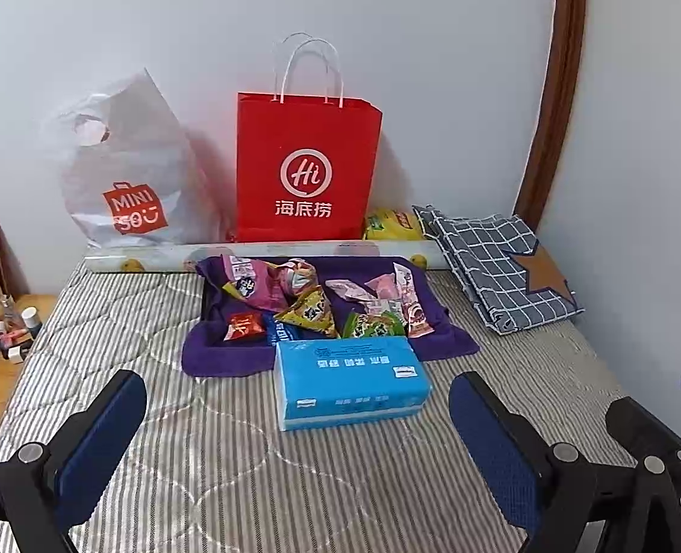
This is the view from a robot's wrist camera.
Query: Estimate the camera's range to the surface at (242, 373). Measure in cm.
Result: roughly 41.2 cm
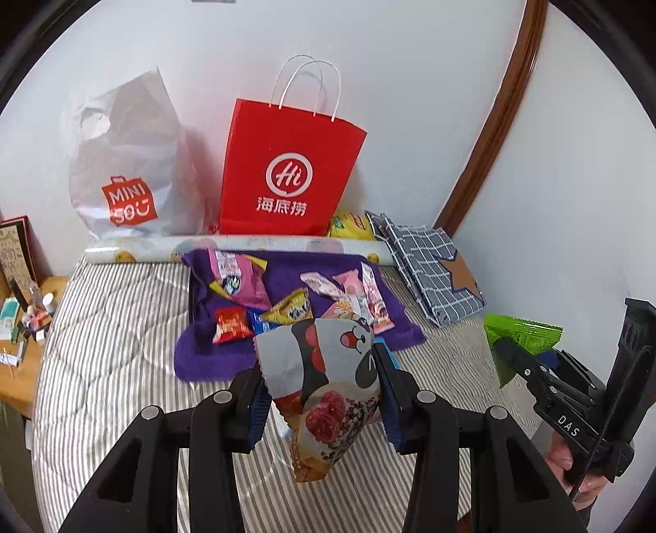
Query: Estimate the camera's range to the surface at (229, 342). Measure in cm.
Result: roughly 29.6 cm
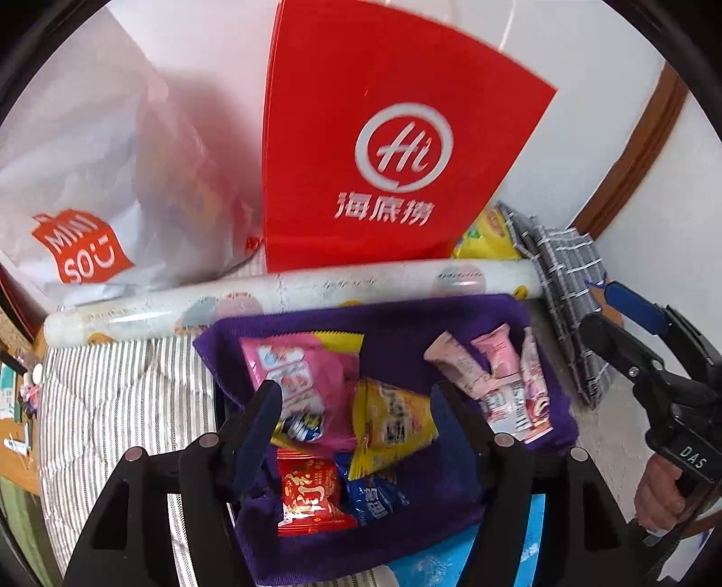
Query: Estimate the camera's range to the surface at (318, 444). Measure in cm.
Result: roughly 17.1 cm
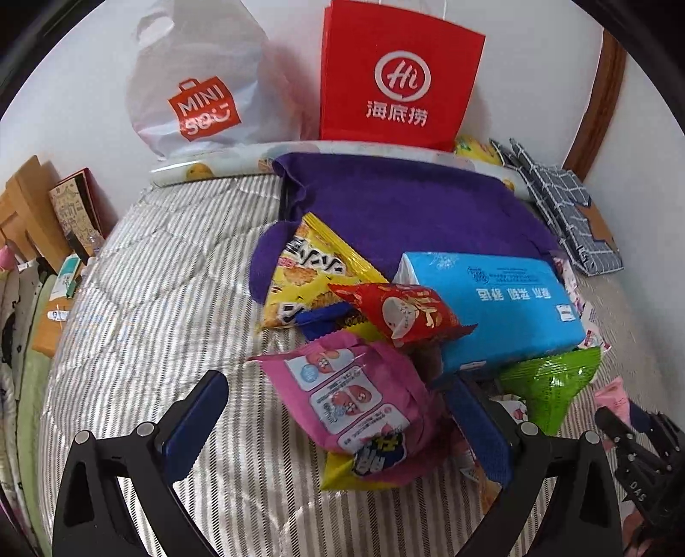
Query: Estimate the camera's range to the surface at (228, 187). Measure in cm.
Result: roughly 31.2 cm
